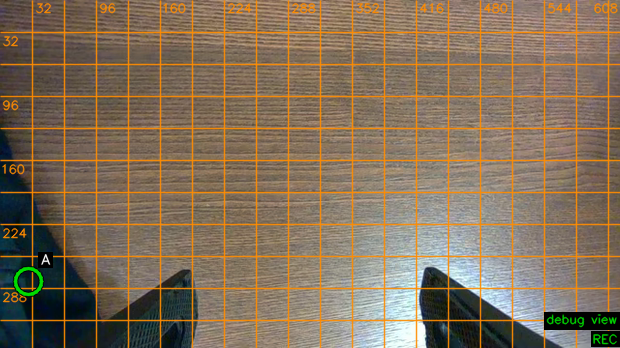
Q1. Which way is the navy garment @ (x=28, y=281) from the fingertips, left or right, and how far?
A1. left 15.4 cm

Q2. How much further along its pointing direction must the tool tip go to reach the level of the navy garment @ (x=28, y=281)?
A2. 5.6 cm

